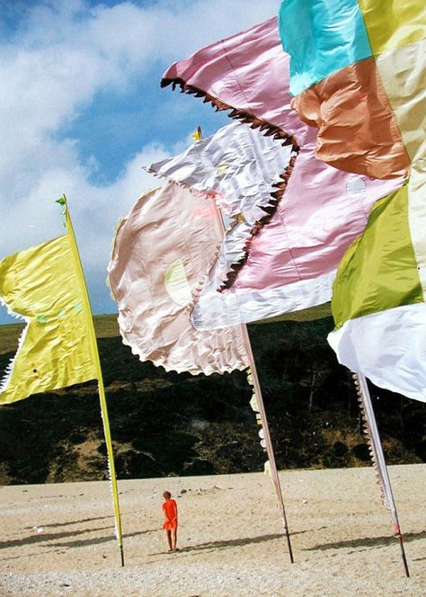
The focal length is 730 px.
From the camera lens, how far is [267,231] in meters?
8.80

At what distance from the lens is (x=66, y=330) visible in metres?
12.9

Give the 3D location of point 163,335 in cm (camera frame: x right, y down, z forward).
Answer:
(-89, 67, 1302)

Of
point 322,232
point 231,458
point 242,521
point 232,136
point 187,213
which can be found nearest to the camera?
point 322,232

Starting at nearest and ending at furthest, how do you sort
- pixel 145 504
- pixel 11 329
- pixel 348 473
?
pixel 145 504
pixel 348 473
pixel 11 329

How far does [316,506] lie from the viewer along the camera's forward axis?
62.5ft

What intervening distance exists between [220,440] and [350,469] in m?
10.4

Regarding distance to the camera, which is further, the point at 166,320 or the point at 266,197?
the point at 166,320

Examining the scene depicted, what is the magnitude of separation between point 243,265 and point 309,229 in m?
0.93

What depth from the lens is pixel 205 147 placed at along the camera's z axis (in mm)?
10688

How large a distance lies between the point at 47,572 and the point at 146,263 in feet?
19.6

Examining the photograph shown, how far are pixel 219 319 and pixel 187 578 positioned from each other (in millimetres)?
4953

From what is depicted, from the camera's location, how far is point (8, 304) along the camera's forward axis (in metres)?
13.2

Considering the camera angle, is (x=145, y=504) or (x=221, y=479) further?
(x=221, y=479)

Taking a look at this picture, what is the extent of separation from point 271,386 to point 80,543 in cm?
2584

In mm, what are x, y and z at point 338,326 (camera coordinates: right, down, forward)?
(1192, 269, 6906)

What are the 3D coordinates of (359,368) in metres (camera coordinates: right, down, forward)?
(1.32, 0.63, 6.56)

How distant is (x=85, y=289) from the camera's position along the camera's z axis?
42.7 feet

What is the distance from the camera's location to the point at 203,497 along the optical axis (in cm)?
2216

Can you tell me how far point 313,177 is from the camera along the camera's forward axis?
8.78 m

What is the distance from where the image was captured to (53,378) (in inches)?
493

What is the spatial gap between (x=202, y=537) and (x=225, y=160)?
29.4 feet

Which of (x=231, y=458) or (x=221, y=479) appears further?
(x=231, y=458)
